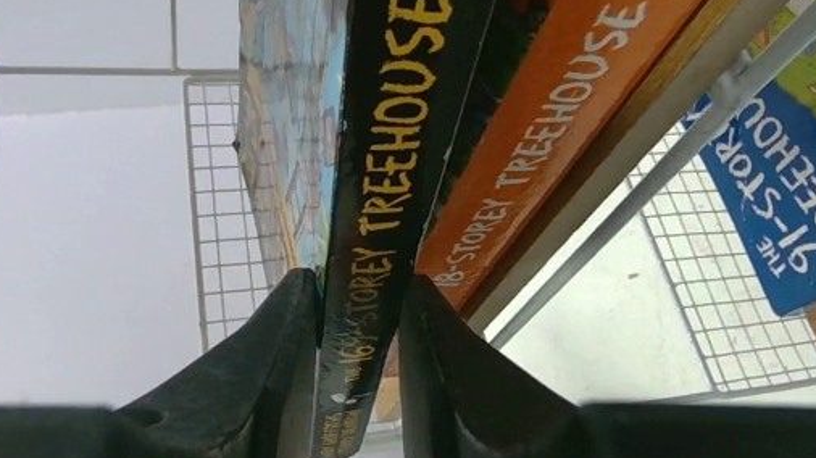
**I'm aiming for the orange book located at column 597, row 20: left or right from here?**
Right.

